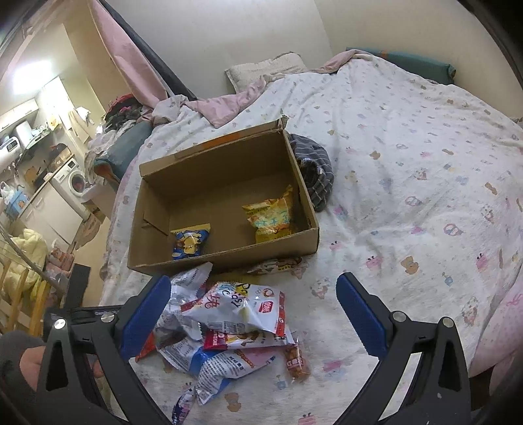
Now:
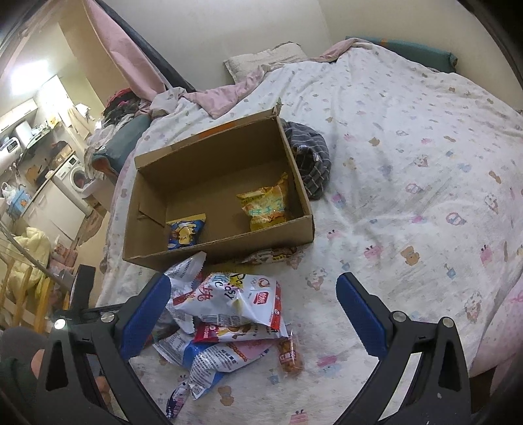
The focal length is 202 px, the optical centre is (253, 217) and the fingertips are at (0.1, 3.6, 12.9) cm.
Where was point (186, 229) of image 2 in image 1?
[191, 239]
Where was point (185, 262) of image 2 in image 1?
[192, 271]
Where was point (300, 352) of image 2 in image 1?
[306, 358]
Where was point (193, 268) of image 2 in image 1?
[199, 277]
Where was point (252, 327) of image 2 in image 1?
[260, 335]
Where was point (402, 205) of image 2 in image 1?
[402, 217]
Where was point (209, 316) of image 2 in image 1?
[215, 323]
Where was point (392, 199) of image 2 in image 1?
[392, 211]
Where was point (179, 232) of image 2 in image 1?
[184, 241]
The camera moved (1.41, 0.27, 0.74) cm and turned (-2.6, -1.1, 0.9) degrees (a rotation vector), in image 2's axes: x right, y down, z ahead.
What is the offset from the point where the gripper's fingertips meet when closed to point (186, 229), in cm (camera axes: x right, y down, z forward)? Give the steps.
In image 1: (191, 239)
Lens distortion: small
With the camera's turn undone = (191, 239) rotated by (2.6, 1.1, -0.9) degrees = (196, 231)
Parallax in x = 196 - 186 = 10 px
Pixels from centre = 196 - 253 = -57 px
Depth = (focal length × move right - pixels from centre × move ahead) / parallax = (202 × 1.41 - (-57) × 0.74) / 10 = (284.82 - (-42.18)) / 10 = 327 / 10 = 32.7 cm
Right of the camera ≈ -11.4 cm
Down from the camera ≈ 2.1 cm
Offset = (right, down, depth) - fingertips = (-11.4, 2.1, 32.7) - (0.1, 3.6, 12.9) = (-11.5, -1.5, 19.8) cm
Between the fingers? no
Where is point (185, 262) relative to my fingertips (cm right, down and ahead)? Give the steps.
In image 1: (192, 271)
Lens distortion: small
With the camera's turn undone = (192, 271) rotated by (2.6, 1.1, -0.9) degrees = (198, 262)
Parallax in x = 198 - 185 = 13 px
Pixels from centre = 198 - 253 = -55 px
Depth = (focal length × move right - pixels from centre × move ahead) / parallax = (202 × 1.41 - (-55) × 0.74) / 13 = (284.82 - (-40.7)) / 13 = 325.52 / 13 = 25.0 cm
Right of the camera ≈ -9.0 cm
Down from the camera ≈ 5.8 cm
Offset = (right, down, depth) - fingertips = (-9.0, 5.8, 25.0) - (0.1, 3.6, 12.9) = (-9.1, 2.2, 12.1) cm
Between the fingers? no
